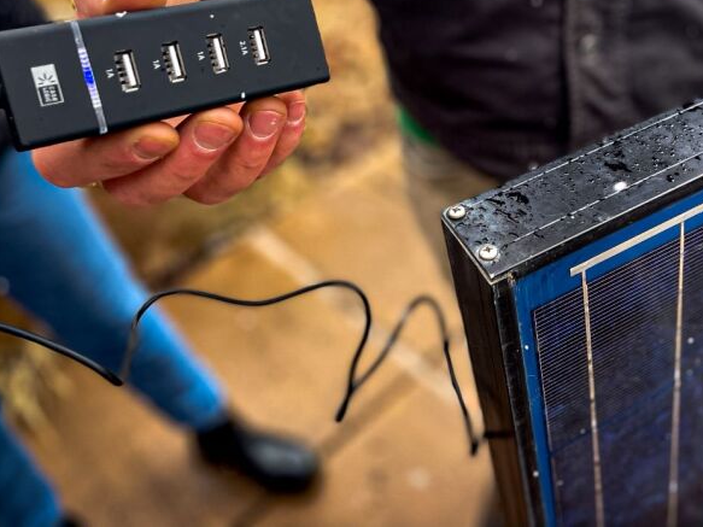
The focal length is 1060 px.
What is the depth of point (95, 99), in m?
0.708
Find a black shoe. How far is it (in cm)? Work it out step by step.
Pixel: (259, 456)
Edges: (195, 434), (315, 475)
Span in the image = sqrt((315 - 195)**2 + (475 - 434)**2) = 127 px
Real span ~ 22.0 cm
Distance from the camera = focal length * real span / span in the image = 1060 * 22.0 / 127 = 183.6 cm
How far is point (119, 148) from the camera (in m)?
0.720
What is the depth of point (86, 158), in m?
0.730
